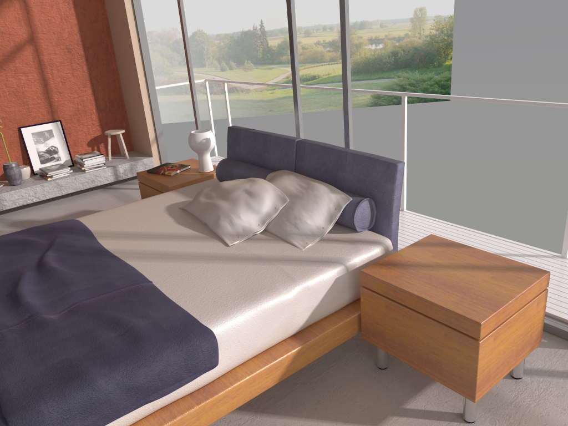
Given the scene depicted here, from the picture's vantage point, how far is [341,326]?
2401 millimetres

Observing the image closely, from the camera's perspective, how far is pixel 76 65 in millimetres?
5762

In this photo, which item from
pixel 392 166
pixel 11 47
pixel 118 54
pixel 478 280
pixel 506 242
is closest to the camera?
pixel 478 280

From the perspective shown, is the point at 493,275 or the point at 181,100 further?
the point at 181,100

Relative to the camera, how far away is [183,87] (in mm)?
22275

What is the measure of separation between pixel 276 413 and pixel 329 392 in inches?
11.0

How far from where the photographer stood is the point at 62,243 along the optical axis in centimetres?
285

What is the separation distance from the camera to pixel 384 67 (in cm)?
2187

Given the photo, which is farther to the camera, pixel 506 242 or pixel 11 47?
pixel 11 47

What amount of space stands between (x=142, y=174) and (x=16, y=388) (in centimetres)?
272

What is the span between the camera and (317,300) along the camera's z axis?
2339 millimetres

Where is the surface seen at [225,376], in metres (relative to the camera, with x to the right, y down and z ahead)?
(-0.25, 0.70, 2.10)

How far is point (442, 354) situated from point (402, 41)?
2147 centimetres

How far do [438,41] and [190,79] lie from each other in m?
19.1

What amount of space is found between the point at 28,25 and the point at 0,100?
0.87m

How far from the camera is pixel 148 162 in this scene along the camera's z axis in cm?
599

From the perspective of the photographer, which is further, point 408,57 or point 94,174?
point 408,57

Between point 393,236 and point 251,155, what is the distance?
1.36m

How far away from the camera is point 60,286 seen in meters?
2.34

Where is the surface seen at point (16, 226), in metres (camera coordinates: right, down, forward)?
(-2.67, 0.14, 4.91)

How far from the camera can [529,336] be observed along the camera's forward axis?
2210 millimetres

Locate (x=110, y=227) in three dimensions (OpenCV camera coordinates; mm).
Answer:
(-1102, 90, 3119)

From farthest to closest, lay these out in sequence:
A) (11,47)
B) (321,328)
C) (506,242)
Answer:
(11,47)
(506,242)
(321,328)
